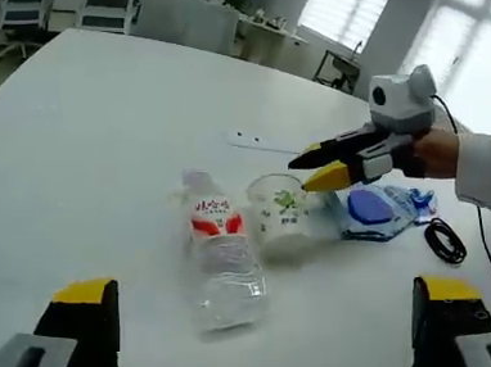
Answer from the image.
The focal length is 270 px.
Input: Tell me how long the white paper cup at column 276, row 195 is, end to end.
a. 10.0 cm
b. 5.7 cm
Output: a
